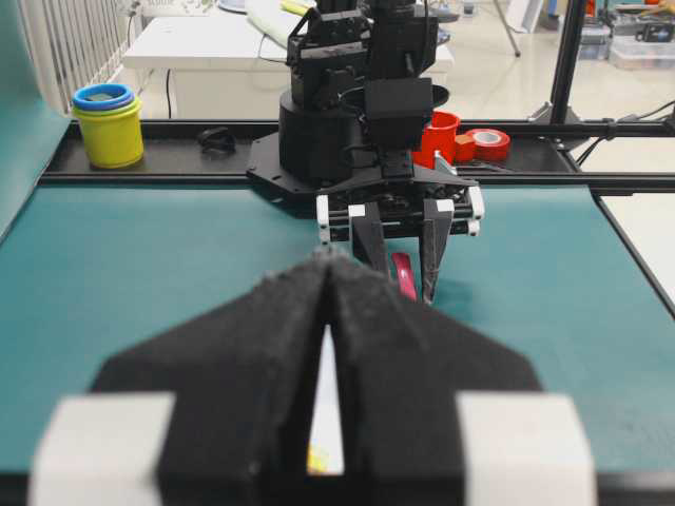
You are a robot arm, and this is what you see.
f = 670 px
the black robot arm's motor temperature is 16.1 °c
1. Looking at this photo, what's the depth of the spot at pixel x=481, y=363?
0.067 meters
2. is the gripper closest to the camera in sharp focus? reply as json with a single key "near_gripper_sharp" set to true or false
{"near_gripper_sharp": false}
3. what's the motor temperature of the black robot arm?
The motor temperature is 16.1 °c.
4. How far does the camera sit from the yellow cup at pixel x=109, y=127?
0.790 meters
5. Please determine how far apart the yellow cup at pixel x=109, y=127 and the spot at pixel x=401, y=236 are.
0.410 meters
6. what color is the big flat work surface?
It's a teal green color.
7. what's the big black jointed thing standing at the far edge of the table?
It's a robot arm with a two-fingered gripper.
